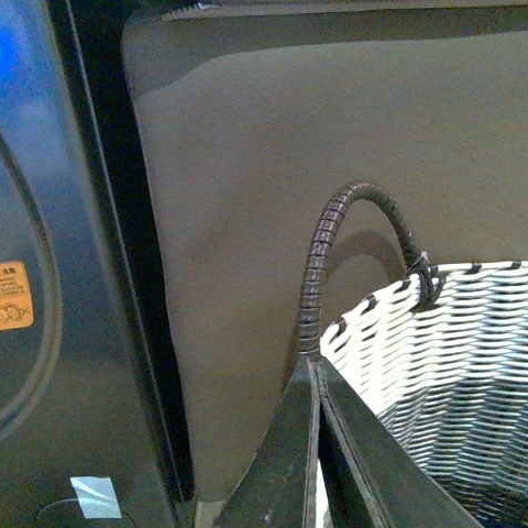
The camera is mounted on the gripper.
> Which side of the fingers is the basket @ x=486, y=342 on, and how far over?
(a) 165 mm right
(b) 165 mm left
(a) 165 mm right
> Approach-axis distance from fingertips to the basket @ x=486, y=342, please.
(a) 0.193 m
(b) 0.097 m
(a) 0.193 m
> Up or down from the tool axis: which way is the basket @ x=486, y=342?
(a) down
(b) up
(a) down
